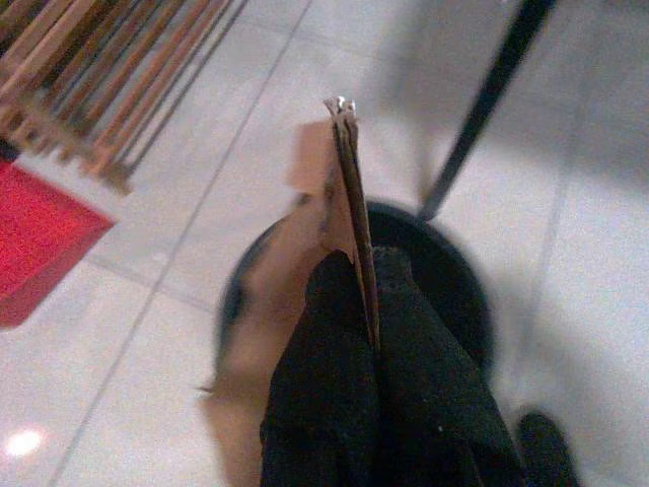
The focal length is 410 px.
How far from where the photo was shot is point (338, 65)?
2.412 feet

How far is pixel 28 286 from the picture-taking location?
60.7 cm

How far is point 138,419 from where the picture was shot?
0.587m

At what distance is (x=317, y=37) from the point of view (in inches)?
29.73

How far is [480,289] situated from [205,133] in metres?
0.538

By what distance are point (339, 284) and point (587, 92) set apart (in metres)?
0.804

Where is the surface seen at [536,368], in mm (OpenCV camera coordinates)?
(292, 178, 578)

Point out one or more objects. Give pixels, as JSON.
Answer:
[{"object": "bin", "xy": [450, 280]}]

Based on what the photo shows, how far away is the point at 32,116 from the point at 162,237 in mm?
238

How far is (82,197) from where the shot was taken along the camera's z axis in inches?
26.70

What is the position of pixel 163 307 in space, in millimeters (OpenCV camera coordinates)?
(-251, 101, 631)

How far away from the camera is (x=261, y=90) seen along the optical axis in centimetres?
72.9

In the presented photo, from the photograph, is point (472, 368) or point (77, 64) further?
point (77, 64)

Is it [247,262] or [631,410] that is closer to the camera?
[247,262]

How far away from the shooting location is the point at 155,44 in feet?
2.398

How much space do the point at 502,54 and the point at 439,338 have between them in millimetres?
332

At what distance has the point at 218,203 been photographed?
673mm
